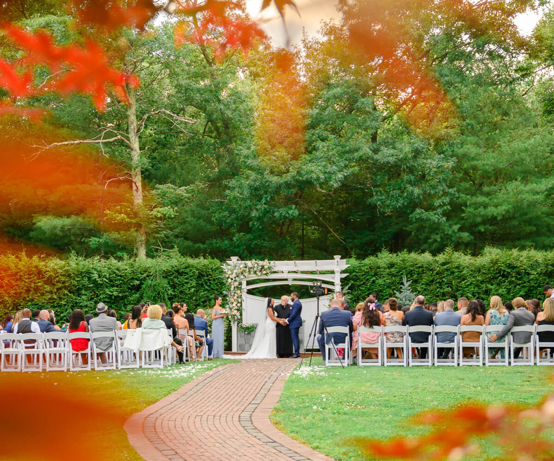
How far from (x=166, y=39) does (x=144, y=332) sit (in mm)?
10738

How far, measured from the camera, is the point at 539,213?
2083 cm

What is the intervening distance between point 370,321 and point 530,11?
1031 cm

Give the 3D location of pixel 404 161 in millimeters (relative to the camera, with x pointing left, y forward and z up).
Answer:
(-4324, 20141, 2362)

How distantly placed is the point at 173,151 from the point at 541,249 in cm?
1407

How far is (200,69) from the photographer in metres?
4.78

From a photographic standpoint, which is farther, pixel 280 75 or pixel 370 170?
pixel 370 170

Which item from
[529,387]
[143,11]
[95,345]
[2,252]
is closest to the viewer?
[143,11]

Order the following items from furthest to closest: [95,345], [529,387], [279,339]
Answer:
1. [279,339]
2. [95,345]
3. [529,387]

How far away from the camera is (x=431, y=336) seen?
37.8ft

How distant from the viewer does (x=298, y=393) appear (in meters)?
8.30

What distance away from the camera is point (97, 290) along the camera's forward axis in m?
17.0

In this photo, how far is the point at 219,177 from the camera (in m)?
24.5

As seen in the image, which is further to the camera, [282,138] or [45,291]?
[282,138]

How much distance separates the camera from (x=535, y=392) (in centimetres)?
752

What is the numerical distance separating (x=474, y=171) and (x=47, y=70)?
23.0 meters

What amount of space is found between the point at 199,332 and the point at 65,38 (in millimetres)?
13319

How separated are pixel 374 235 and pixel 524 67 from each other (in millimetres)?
9482

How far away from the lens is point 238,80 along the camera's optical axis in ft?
10.6

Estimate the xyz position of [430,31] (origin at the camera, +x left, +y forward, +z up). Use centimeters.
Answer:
(-46, 178, 60)

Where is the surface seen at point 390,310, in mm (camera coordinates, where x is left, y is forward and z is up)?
(-2317, 12109, -1647)

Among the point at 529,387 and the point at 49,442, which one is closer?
the point at 49,442

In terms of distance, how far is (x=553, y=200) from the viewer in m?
21.8
